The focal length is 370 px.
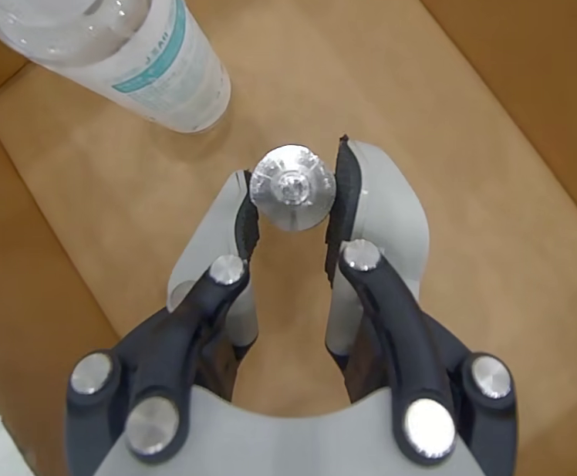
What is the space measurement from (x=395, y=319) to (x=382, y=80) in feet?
0.387

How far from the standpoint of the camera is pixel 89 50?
0.080 meters

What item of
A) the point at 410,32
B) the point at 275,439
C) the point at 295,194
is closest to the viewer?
the point at 275,439

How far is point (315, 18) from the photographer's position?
15.5cm

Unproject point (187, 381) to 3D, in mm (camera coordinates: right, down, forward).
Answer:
(-18, 25, 71)

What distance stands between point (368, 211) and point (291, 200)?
2.3cm

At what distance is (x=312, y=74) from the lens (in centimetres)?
15.8

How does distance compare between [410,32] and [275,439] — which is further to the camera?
[410,32]

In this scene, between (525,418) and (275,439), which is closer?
(275,439)

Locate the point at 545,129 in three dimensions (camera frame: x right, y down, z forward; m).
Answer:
(0.105, -0.043, 0.138)

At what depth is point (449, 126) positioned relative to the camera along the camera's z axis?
15.5 cm

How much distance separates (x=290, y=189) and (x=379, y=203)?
0.026 m

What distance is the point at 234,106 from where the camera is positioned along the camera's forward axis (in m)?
0.162

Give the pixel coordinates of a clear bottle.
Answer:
(133, 35)

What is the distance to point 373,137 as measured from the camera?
0.520 ft

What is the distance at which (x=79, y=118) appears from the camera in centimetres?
17.0

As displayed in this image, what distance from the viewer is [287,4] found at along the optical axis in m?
0.155

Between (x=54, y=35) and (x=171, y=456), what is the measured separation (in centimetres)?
8.4
